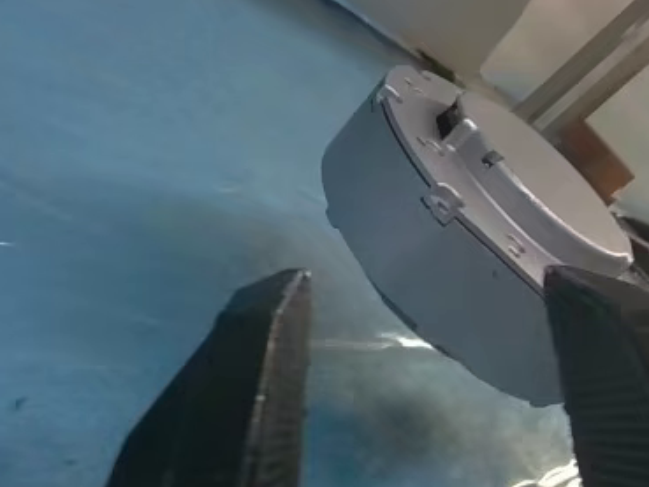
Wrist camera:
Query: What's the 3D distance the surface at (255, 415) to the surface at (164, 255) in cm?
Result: approx. 13.8 cm
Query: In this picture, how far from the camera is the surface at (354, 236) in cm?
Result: approx. 16.5 cm
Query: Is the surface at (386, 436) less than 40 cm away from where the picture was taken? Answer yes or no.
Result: yes
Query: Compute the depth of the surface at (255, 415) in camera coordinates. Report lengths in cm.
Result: approx. 6.9 cm
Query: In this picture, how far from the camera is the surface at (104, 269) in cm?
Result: approx. 17.8 cm
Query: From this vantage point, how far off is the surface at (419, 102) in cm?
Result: approx. 18.4 cm
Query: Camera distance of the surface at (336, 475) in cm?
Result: approx. 18.6 cm
